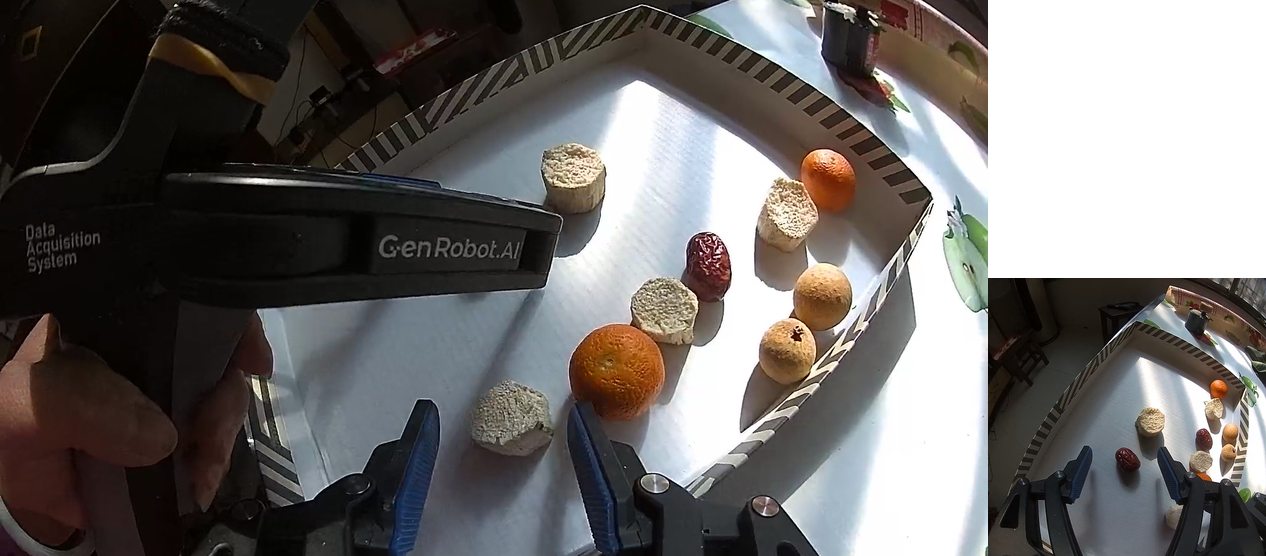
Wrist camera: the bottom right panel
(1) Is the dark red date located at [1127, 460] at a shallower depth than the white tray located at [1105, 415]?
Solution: yes
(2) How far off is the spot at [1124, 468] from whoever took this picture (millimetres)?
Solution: I'd estimate 119 millimetres.
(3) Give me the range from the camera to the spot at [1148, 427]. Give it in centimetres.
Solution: Depth: 13.2 centimetres.
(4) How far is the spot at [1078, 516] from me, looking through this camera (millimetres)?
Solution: Its depth is about 108 millimetres.
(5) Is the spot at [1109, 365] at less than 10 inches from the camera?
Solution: yes
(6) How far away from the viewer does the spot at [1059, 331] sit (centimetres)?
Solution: 140.4 centimetres, roughly.
